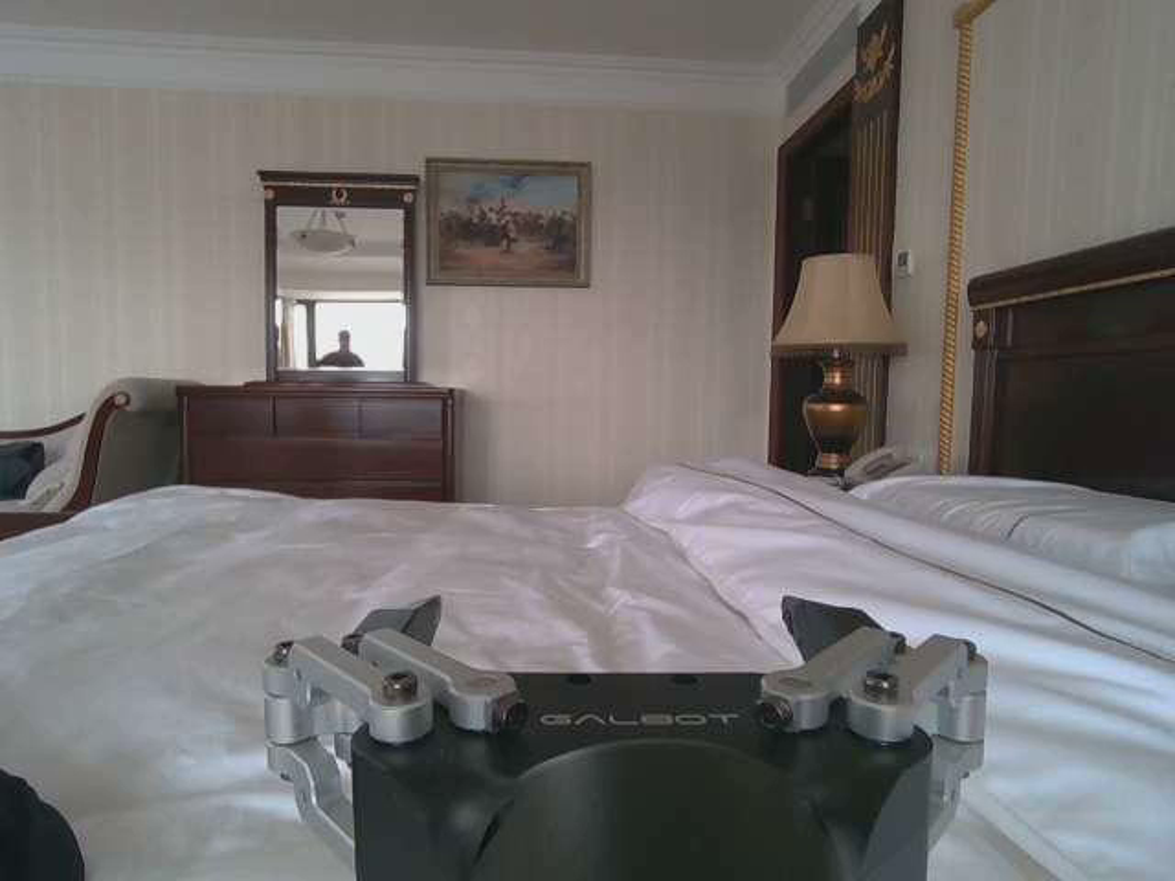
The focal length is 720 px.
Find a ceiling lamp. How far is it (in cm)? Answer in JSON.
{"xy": [316, 237], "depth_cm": 337.6}
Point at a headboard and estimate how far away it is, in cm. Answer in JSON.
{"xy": [1074, 329], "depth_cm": 156.8}
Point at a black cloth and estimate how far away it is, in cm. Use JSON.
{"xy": [39, 845], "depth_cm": 37.0}
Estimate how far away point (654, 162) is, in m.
3.53
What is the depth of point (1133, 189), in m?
1.47
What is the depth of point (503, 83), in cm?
343.6
